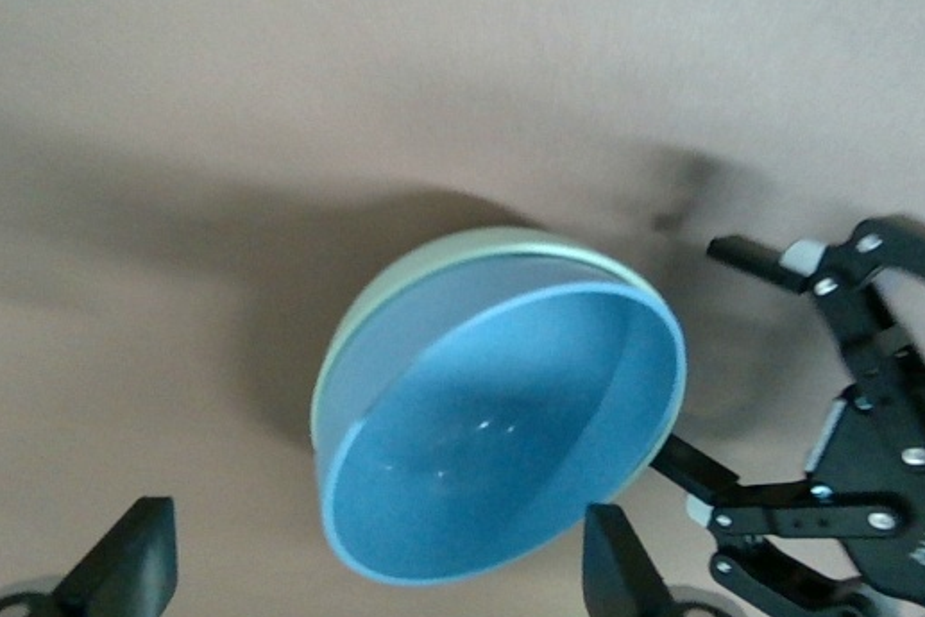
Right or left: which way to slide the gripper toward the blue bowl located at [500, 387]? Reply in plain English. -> I'm going with right.
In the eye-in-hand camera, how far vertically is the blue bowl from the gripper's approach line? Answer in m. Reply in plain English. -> Roughly 0.010 meters up.
